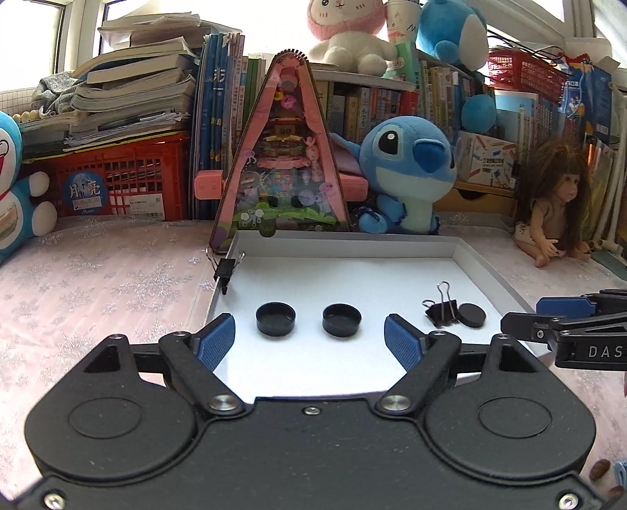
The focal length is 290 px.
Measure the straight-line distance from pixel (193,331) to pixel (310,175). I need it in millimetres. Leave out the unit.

223

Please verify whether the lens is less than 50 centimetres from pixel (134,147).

Yes.

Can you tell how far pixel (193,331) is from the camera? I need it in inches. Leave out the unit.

9.0

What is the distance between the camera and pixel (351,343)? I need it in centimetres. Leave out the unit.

23.6

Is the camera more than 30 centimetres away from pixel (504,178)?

Yes.

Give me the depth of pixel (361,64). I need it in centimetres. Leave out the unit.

42.5

